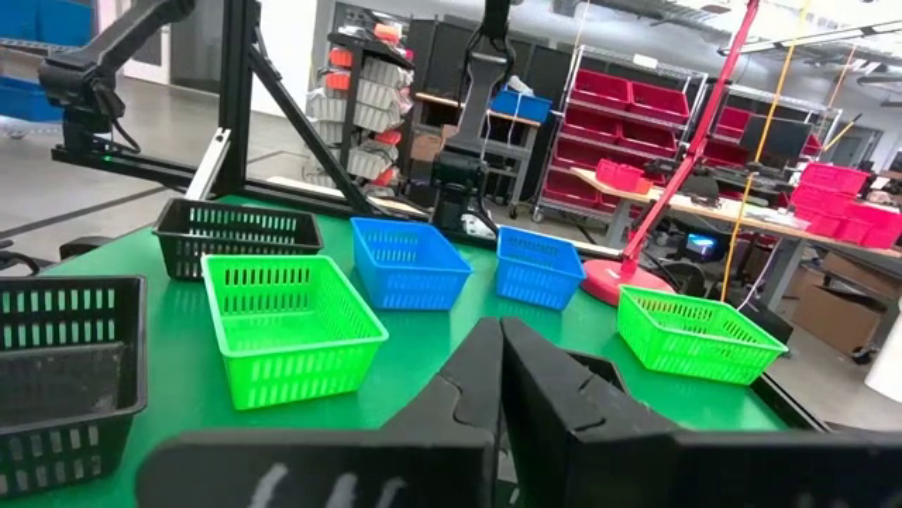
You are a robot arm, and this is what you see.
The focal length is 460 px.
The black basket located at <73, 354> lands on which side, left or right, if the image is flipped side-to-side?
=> right
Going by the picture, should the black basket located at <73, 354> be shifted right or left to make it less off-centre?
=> right
